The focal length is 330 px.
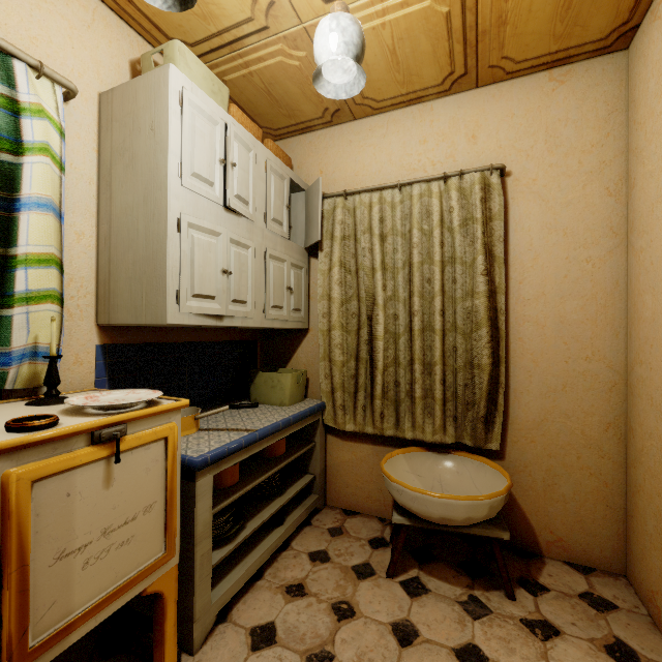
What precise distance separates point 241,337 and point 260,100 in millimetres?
1685

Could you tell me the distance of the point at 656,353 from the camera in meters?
1.54

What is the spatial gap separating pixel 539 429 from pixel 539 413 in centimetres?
10

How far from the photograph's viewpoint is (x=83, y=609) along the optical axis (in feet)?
3.14

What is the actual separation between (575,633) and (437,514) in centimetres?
75

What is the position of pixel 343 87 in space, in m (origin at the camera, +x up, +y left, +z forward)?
(0.98, -0.05, 1.33)

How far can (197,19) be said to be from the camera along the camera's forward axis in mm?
1696

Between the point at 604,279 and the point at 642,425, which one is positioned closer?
the point at 642,425

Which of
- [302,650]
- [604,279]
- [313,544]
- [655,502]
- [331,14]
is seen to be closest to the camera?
[331,14]

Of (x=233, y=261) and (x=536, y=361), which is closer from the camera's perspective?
(x=233, y=261)

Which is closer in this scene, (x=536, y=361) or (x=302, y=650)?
(x=302, y=650)

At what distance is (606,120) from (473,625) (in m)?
2.72

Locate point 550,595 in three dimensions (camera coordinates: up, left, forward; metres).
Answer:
(-1.35, -1.12, 1.69)

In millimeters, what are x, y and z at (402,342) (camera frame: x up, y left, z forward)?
(-82, -495, 2279)

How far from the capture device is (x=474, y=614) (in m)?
1.56

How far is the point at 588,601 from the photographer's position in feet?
5.41

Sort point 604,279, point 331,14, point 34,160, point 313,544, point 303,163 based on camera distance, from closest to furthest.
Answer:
point 331,14 < point 34,160 < point 604,279 < point 313,544 < point 303,163

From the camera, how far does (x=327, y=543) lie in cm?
208

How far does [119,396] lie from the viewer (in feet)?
4.23

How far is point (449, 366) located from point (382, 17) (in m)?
1.94

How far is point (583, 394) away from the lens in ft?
6.27

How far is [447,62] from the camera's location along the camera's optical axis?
1.95 m

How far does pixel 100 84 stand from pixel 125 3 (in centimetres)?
42
